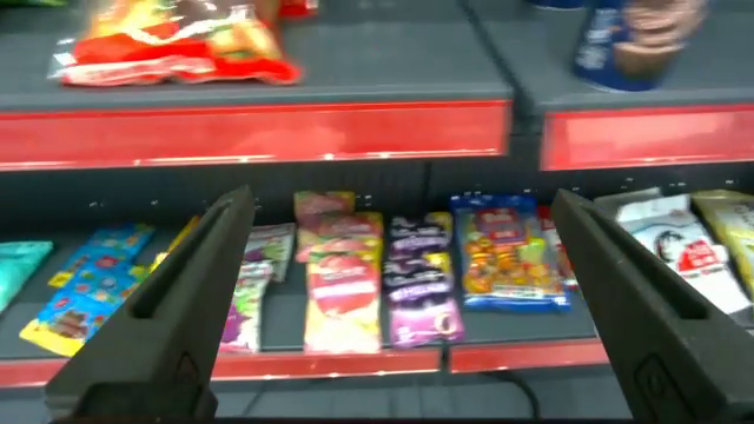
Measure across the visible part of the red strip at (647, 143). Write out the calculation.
Real span ≈ 4.0 cm
Endpoints: (646, 108), (649, 165)
Span in the image = √((649 - 646)² + (165 - 108)²) = 57 px
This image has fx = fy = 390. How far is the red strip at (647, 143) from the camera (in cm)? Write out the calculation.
Depth = focal length · real span / span in the image = 390 · 4.0 / 57 = 27.4 cm
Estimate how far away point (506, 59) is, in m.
0.321
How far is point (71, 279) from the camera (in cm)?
64.2
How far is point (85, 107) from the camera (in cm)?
27.0
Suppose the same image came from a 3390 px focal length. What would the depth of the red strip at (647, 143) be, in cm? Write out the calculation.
Depth = focal length · real span / span in the image = 3390 · 4.0 / 57 = 237.9 cm
